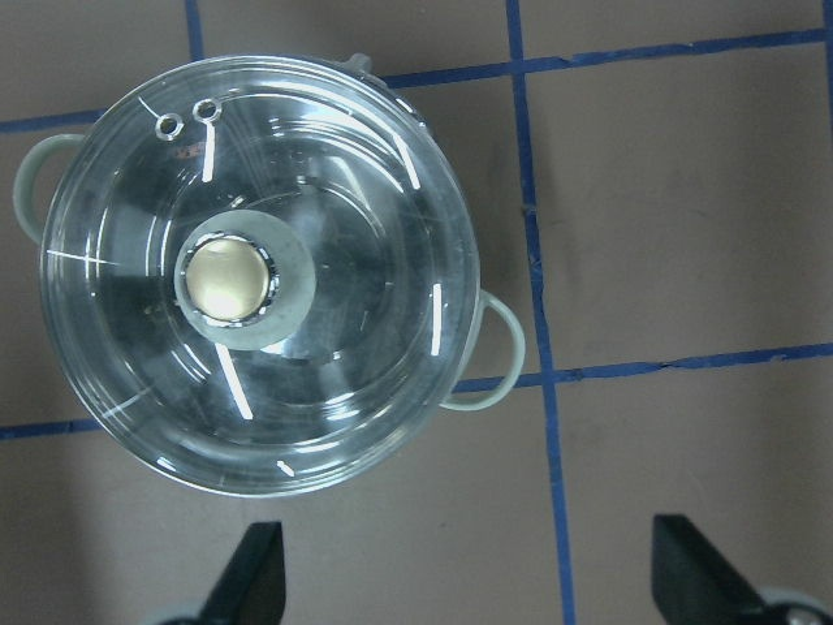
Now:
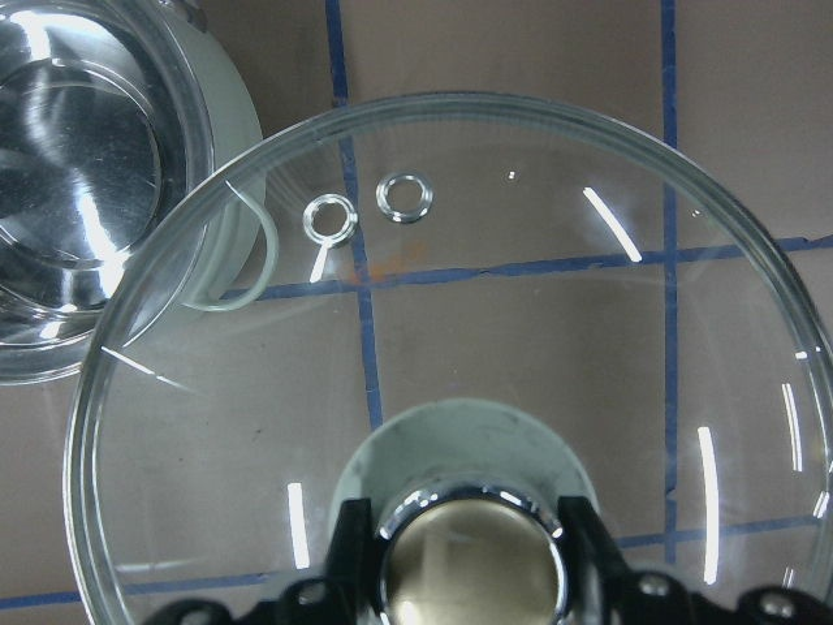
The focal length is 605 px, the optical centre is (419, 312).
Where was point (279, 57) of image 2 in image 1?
[473, 171]
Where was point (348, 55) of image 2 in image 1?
[536, 167]
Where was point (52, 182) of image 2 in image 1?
hidden
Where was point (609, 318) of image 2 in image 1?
[795, 409]
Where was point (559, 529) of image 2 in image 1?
moved
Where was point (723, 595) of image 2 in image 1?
out of view
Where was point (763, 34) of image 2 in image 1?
out of view
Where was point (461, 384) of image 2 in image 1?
[647, 478]
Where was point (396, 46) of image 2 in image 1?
[581, 157]
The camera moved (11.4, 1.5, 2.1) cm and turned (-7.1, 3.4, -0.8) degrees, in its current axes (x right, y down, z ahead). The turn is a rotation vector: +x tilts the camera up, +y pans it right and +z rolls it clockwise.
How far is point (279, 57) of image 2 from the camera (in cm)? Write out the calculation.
In image 1: (473, 171)
Lens distortion: small
Corrected for the turn = (473, 171) rotated by (7.1, -3.4, 0.8) degrees = (441, 90)
Parallax in x = 441 - 279 = 162 px
Pixels from centre = 441 - 419 = 22 px
Depth = (focal length × move right - pixels from centre × move ahead) / parallax = (605 × 11.4 - 22 × 2.1) / 162 = (6897 - 46.2) / 162 = 6850.8 / 162 = 42.3 cm
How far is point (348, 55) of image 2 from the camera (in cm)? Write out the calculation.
In image 1: (536, 167)
Lens distortion: small
Corrected for the turn = (536, 167) rotated by (7.1, -3.4, 0.8) degrees = (505, 88)
Parallax in x = 505 - 348 = 157 px
Pixels from centre = 505 - 419 = 86 px
Depth = (focal length × move right - pixels from centre × move ahead) / parallax = (605 × 11.4 - 86 × 2.1) / 157 = (6897 - 180.6) / 157 = 6716.4 / 157 = 42.8 cm
